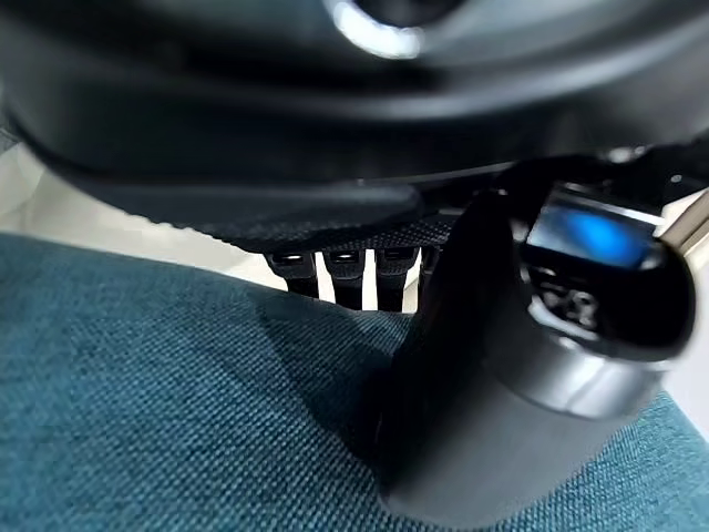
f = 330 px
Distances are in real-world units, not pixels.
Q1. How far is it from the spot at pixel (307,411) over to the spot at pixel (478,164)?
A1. roughly 6.4 centimetres

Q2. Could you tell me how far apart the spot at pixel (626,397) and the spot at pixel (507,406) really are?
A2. roughly 1.5 centimetres

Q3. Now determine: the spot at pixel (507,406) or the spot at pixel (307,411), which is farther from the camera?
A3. the spot at pixel (307,411)

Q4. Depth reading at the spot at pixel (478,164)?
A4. roughly 5.4 centimetres

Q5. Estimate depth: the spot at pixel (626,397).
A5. roughly 4.4 centimetres

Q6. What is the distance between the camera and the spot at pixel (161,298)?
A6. roughly 8.8 centimetres

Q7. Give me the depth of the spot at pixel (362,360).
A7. roughly 8.8 centimetres

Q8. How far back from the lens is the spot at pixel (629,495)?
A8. roughly 8.8 centimetres

